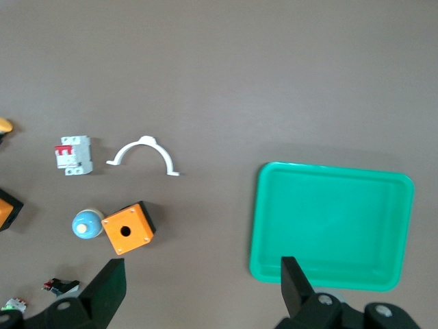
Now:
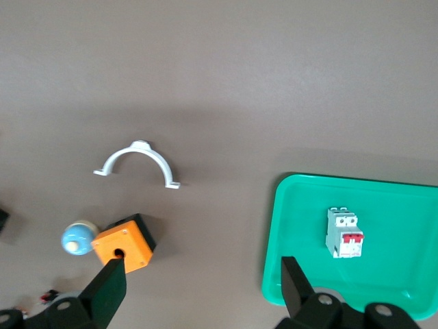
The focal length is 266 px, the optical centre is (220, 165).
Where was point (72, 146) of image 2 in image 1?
[88, 141]
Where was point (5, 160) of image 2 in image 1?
[27, 154]
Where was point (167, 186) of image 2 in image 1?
[168, 174]
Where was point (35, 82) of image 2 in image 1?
[62, 88]
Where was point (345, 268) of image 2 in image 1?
[321, 247]
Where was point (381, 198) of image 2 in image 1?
[345, 183]
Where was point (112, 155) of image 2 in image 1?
[123, 147]
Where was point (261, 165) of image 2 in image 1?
[247, 156]
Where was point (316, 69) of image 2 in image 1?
[287, 81]
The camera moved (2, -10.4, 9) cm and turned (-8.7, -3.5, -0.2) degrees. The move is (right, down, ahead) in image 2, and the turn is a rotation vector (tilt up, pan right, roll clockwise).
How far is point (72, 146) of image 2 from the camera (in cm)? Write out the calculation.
Match in image 1: (88, 141)
Lens distortion: small
Without the rotation = (88, 141) rotated by (8.7, 3.5, 0.2) degrees = (105, 100)
Parallax in y = 100 - 146 = -46 px
Pixels from centre = 100 - 165 = -65 px
Depth = (focal length * move down - pixels from centre * move ahead) / parallax = (266 * (-10.4) - (-65) * 9) / (-46) = (-2766.4 - (-585)) / (-46) = -2181.4 / (-46) = 47.4 cm
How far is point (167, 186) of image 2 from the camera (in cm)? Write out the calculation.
Match in image 1: (168, 174)
Lens distortion: small
Without the rotation = (168, 174) rotated by (8.7, 3.5, 0.2) degrees = (184, 133)
Parallax in y = 133 - 186 = -53 px
Pixels from centre = 133 - 165 = -32 px
Depth = (focal length * move down - pixels from centre * move ahead) / parallax = (266 * (-10.4) - (-32) * 9) / (-53) = (-2766.4 - (-288)) / (-53) = -2478.4 / (-53) = 46.8 cm
